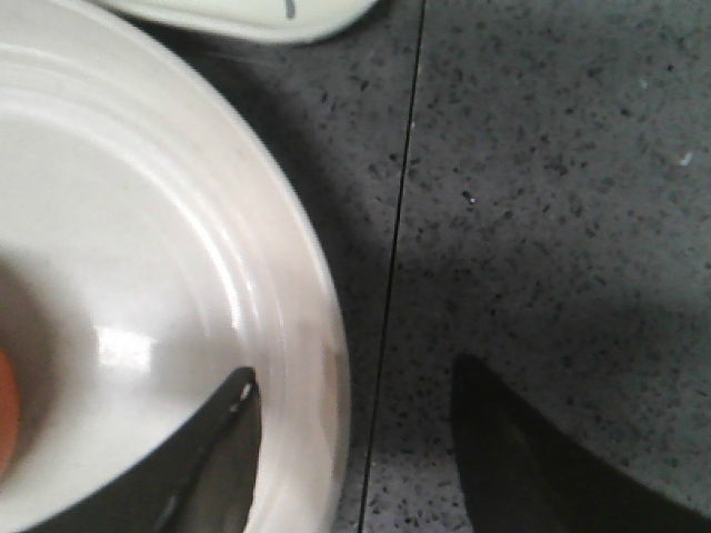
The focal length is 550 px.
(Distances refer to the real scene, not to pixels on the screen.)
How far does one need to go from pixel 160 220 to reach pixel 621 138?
13.1cm

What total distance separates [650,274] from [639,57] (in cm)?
6.2

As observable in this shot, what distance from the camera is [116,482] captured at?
0.242ft

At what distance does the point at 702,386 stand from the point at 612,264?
4.5 centimetres

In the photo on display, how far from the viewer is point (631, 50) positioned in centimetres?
15.5

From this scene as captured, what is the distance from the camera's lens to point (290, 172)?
15.4cm

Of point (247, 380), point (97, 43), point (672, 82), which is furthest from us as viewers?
point (672, 82)

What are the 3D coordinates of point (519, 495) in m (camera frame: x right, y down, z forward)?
(0.023, 0.033, 0.075)

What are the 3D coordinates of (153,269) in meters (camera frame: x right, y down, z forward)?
(-0.055, 0.004, 0.152)

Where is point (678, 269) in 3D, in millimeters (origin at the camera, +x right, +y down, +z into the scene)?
(93, 5, 158)

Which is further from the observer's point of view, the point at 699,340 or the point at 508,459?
the point at 699,340

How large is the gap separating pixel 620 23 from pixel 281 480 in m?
0.156

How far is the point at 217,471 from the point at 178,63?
8.9cm

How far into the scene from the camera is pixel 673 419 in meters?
0.160

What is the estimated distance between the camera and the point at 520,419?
8.7cm

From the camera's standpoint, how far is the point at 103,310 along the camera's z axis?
153mm

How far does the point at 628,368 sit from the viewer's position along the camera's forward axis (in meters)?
0.159

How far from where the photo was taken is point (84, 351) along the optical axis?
0.154 m

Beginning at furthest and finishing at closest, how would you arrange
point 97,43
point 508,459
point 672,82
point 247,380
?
point 672,82 → point 97,43 → point 247,380 → point 508,459

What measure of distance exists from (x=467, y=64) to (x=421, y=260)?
0.056 metres

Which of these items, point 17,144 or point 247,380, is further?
point 17,144

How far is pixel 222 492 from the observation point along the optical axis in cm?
8.3

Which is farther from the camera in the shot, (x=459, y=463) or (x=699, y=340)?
(x=699, y=340)
